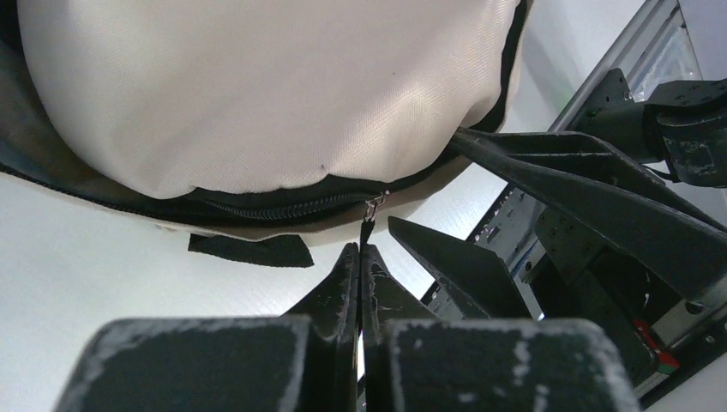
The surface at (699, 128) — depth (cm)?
29.3 cm.
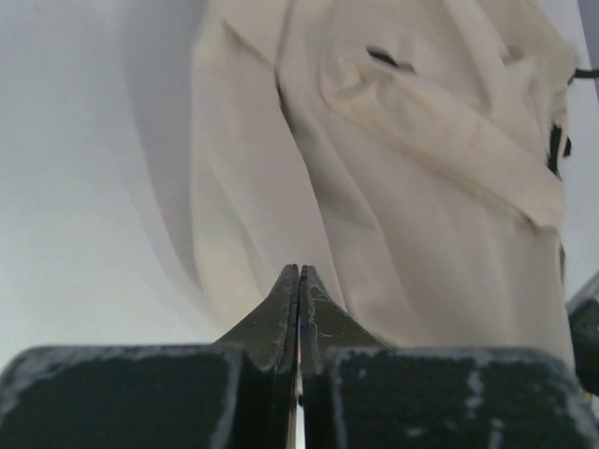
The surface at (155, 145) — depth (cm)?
25.1 cm.
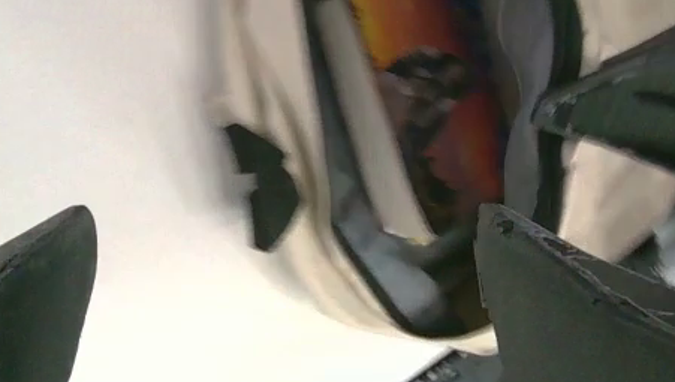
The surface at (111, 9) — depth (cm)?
31.6 cm.
